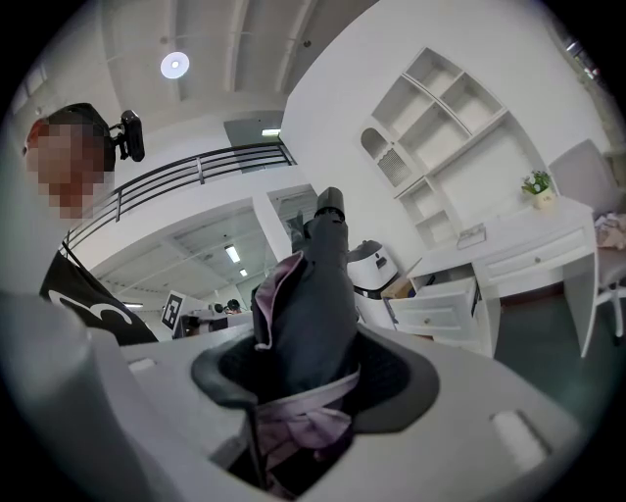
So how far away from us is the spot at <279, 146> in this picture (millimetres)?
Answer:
2707mm
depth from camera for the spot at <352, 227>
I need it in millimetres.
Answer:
2002mm
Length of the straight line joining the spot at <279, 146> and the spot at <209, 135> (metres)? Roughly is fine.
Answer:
1.58m
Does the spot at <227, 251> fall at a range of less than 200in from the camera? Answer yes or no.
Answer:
yes
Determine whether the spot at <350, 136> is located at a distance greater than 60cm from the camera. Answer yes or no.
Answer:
yes
